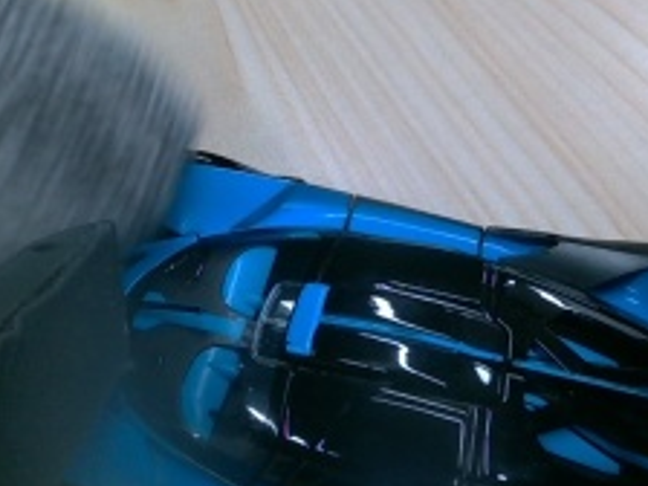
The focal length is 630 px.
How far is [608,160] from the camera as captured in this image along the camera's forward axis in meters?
0.15

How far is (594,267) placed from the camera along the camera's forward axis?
0.11 m

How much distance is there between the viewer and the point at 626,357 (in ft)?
0.30

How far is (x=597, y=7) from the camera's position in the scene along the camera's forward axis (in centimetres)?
18.2

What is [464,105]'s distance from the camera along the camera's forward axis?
162 mm

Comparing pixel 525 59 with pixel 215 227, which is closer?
pixel 215 227

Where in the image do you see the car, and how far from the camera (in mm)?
[420,357], 91 mm

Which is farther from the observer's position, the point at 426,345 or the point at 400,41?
the point at 400,41

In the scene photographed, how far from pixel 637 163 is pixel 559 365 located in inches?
3.24

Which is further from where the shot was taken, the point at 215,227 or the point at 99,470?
the point at 215,227

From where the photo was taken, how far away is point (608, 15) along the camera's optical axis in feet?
0.59

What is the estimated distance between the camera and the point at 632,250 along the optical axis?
4.27 inches

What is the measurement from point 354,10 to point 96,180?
0.10 m

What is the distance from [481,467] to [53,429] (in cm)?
5.4

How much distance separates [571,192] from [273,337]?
8.8 centimetres

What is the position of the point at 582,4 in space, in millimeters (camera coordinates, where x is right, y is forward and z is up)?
(79, 184, 72)

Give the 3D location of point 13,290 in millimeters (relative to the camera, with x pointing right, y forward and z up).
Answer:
(-33, 69, -5)

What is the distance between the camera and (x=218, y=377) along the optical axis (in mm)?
98
